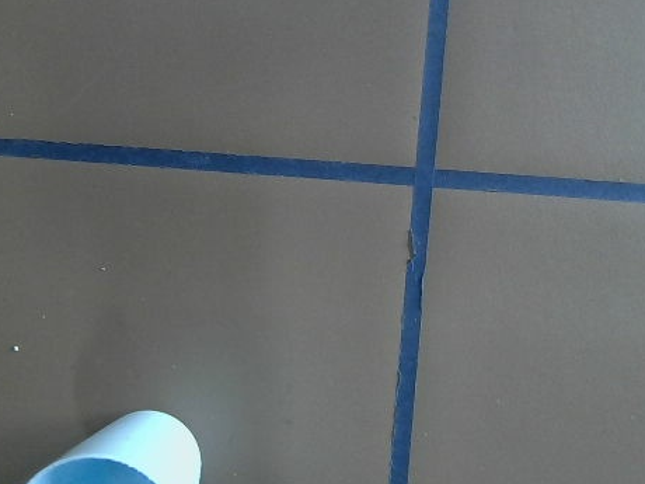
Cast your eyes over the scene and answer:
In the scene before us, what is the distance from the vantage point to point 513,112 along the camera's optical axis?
344 millimetres

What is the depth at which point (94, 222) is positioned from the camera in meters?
0.35

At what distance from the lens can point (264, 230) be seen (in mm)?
352

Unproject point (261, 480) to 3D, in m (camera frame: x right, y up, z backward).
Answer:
(-0.034, -0.132, -0.368)

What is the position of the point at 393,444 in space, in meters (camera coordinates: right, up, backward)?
(0.039, -0.111, -0.364)

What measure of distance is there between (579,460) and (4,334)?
32.4cm

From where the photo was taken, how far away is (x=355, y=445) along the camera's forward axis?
36.5 cm

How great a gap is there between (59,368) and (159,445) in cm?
8.4

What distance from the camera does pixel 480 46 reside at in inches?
13.39

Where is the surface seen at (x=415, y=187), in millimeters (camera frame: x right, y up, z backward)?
(50, 30, -349)

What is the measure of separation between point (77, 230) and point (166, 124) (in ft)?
0.25

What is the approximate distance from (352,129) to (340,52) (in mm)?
42

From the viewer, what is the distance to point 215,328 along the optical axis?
35.9cm

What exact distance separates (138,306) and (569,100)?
0.848ft

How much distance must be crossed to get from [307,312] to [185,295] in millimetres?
67

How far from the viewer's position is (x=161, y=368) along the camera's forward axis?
1.185ft

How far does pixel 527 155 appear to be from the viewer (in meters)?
0.35

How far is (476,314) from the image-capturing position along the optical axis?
35.6 cm
